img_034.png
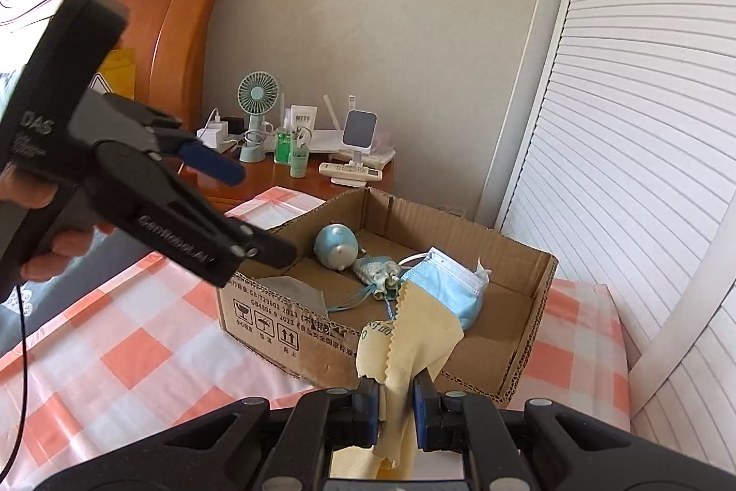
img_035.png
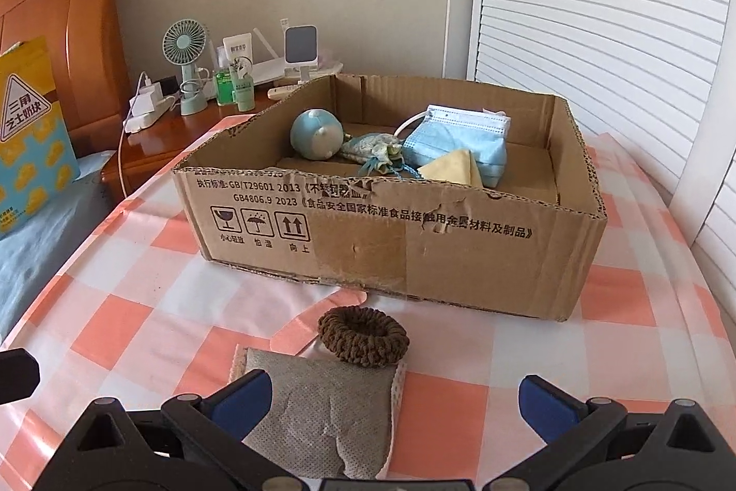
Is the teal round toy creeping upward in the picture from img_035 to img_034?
No.
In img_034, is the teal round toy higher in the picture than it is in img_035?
No.
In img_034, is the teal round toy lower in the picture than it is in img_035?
Yes.
